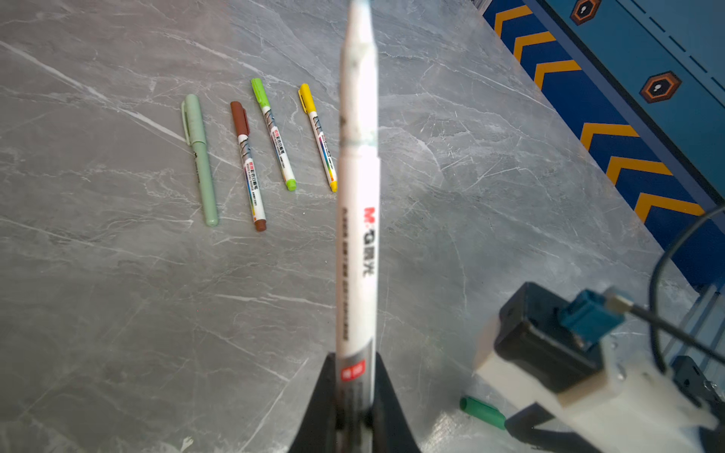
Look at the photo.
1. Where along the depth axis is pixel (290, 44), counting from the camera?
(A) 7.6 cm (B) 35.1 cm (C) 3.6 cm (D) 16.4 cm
(B)
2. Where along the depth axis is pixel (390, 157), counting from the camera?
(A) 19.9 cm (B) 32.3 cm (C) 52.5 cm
(B)
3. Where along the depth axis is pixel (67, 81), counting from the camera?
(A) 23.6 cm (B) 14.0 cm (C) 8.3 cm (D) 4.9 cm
(A)
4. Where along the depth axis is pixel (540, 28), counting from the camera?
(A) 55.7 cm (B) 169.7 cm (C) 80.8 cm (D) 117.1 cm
(A)
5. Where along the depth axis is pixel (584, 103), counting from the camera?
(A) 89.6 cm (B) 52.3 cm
(B)
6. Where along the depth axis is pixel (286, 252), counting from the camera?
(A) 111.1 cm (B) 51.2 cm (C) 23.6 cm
(C)
